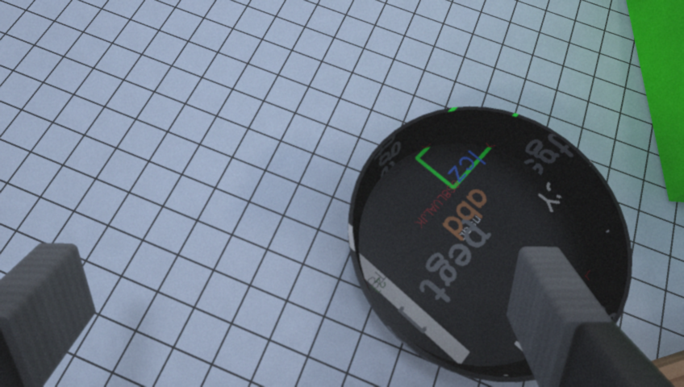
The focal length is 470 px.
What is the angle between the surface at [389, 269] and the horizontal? About 0 degrees
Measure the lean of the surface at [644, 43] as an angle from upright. About 0 degrees
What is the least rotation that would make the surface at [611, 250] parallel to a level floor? About 80 degrees
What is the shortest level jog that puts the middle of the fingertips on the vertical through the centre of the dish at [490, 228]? About 5.8 cm
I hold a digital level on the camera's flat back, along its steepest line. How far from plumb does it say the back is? About 68 degrees
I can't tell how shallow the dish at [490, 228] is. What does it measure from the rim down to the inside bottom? About 1.7 cm
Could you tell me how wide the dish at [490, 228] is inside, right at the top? About 8.0 cm
